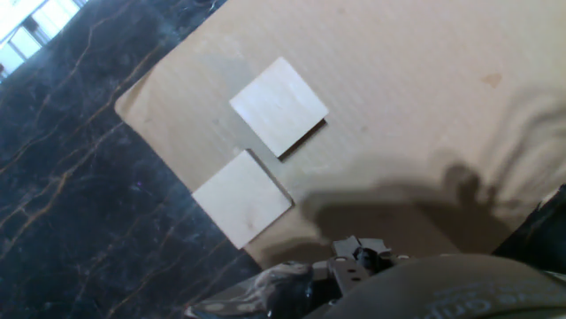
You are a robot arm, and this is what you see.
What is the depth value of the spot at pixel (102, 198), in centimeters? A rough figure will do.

about 33 cm

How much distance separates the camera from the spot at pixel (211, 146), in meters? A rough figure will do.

about 0.32 m

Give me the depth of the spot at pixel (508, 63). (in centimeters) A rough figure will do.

about 32 cm

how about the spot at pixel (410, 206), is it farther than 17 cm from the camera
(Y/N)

Y

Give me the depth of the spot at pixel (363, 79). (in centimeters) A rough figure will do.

about 32 cm

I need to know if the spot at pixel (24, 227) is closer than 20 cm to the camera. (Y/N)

N

